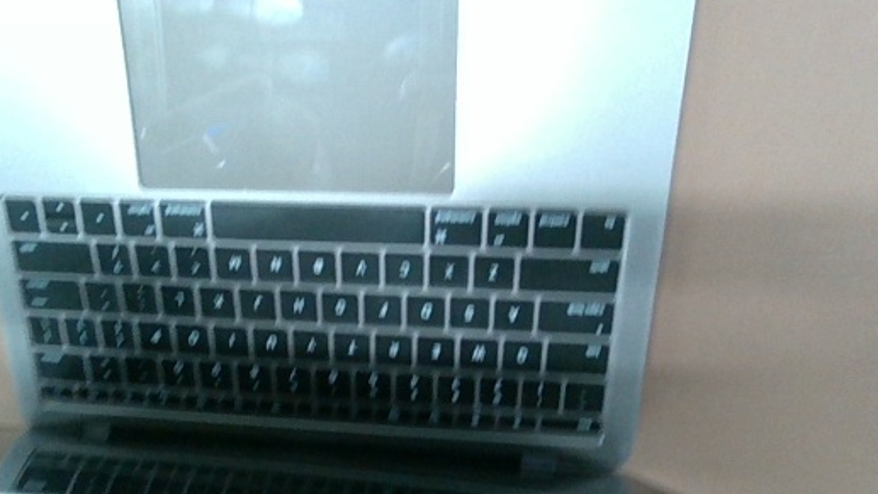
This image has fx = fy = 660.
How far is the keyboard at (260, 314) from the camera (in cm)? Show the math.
Real size ≈ 27.2 cm
Opposite edges: (25, 308), (612, 324)
Size in pixels = sqrt((612 - 25)^2 + (324 - 308)^2) = 587 px
Depth = focal length * real size / size in pixels = 660 * 27.2 / 587 = 30.6 cm
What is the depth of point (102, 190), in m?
0.287
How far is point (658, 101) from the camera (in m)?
0.247
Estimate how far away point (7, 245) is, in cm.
30.3
